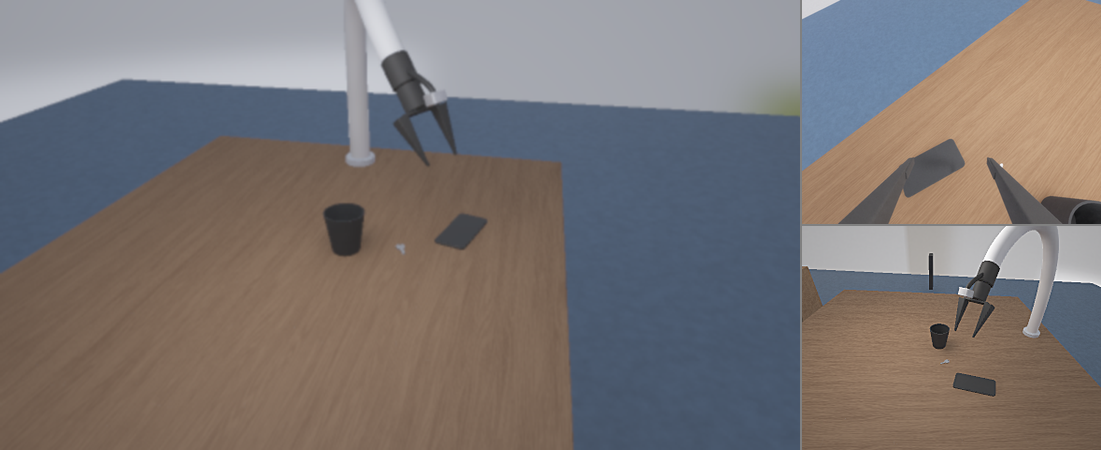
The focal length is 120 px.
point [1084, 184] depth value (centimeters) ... 25.5
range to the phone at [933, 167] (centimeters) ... 29.3
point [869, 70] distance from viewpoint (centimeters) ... 172.5
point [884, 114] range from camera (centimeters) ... 37.8
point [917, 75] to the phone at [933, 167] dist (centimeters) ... 150.2
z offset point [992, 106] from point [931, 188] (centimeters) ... 6.8
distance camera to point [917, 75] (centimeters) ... 159.5
